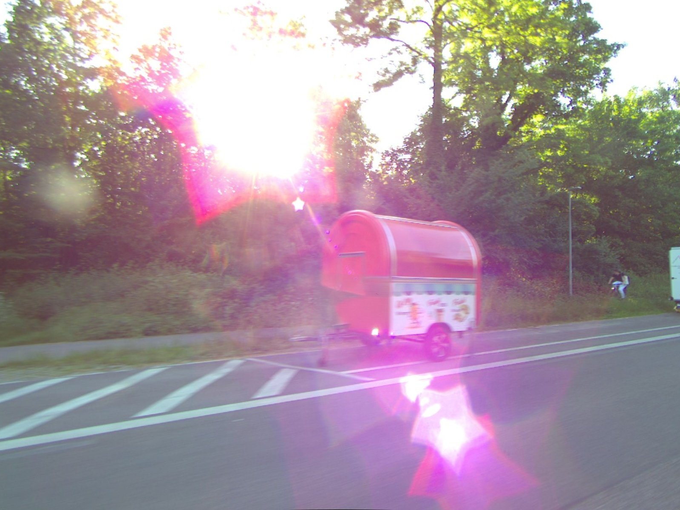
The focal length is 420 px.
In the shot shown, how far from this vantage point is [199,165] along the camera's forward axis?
32.3 m

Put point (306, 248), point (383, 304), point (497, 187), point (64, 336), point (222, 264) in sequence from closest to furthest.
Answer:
point (383, 304) < point (64, 336) < point (306, 248) < point (497, 187) < point (222, 264)

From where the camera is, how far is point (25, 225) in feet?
80.8

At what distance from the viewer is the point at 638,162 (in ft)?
97.2

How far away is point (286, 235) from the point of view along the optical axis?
14.2m

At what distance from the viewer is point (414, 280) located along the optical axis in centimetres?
672

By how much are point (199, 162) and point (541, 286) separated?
25042 millimetres

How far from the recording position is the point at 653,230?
29706 millimetres

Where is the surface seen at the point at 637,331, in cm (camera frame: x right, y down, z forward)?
(699, 173, 976)

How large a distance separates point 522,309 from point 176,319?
389 inches

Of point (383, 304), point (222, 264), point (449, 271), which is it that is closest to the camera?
point (383, 304)

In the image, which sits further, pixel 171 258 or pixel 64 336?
pixel 171 258

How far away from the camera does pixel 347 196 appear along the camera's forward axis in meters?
16.7

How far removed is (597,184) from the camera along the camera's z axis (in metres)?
31.7

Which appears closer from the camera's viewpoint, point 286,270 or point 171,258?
point 286,270

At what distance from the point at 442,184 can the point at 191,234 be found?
14.9 meters

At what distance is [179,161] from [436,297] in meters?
19.5

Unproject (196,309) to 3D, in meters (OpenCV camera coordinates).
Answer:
(-3.82, 1.40, 11.15)

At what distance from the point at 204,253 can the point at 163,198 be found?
3.62 meters

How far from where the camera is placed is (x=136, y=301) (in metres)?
11.7

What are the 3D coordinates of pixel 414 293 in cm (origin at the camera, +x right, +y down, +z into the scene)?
(120, 60, 673)

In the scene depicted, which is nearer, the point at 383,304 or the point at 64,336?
the point at 383,304

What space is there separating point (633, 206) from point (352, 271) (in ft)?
101
